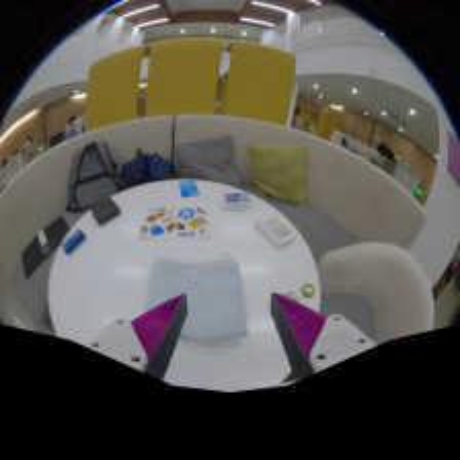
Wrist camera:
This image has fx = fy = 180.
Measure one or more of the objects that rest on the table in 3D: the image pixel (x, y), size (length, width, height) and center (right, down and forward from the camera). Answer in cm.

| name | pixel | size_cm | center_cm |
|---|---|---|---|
| light blue cloth | [212, 292] | [20.8, 18.6, 1.5] | [-7.7, 14.3, 36.0] |

